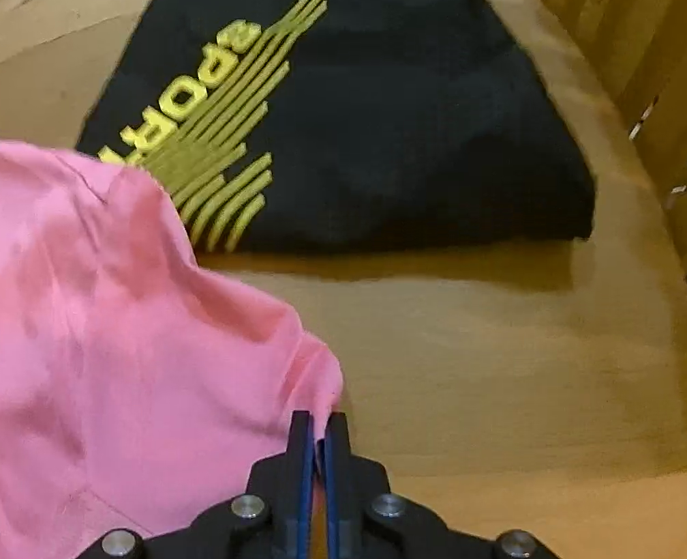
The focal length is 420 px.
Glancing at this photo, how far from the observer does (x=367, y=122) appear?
0.580 feet

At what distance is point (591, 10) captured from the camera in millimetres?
209

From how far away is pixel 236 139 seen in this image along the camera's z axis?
17.8cm

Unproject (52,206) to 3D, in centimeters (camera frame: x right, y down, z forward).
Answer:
(-13.1, -3.6, 15.5)

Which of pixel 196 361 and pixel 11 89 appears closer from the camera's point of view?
pixel 196 361

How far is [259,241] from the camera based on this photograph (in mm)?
161

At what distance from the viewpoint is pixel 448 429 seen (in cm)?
14.0

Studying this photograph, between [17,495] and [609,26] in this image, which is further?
[609,26]

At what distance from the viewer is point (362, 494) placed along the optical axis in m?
0.087

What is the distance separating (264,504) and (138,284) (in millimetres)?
101

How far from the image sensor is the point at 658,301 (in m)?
0.161

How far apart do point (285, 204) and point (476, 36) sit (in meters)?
0.151

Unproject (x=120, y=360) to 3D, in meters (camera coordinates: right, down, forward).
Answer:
(-0.080, 0.028, 0.134)

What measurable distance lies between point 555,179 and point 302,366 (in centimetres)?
12.5

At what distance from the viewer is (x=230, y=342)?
0.460 feet

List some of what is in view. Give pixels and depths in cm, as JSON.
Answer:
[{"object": "folded black shirt", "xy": [358, 105], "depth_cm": 18.3}]

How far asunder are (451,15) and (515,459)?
0.761 feet
